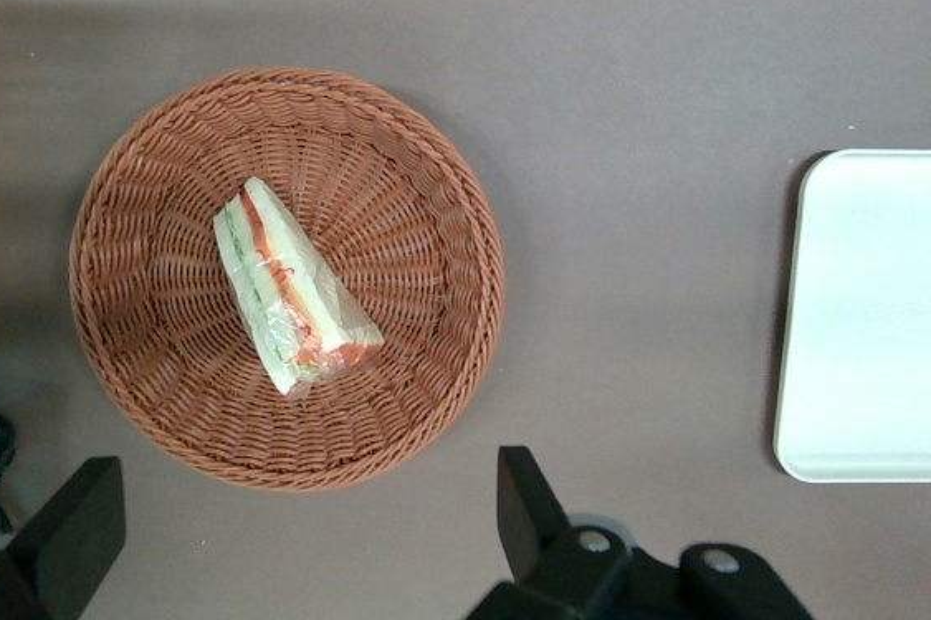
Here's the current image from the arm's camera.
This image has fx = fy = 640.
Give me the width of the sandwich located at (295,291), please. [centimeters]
6.4 cm or so.
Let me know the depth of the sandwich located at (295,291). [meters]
Depth: 0.385 m.
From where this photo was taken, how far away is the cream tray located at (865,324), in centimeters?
Looks like 50.0 cm.
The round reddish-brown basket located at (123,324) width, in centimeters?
29.1 cm
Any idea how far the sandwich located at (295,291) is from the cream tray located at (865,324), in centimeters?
It's about 44.4 cm.
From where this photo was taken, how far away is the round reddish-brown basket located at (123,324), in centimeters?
Roughly 45.5 cm.
